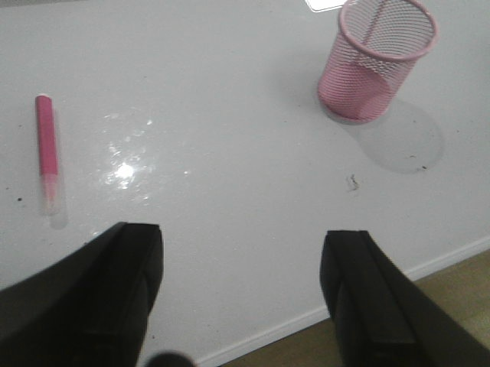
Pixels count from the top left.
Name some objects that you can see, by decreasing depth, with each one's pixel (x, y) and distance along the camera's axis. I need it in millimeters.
1. pink mesh pen holder: [377, 43], 388 mm
2. pink marker: [44, 113], 374 mm

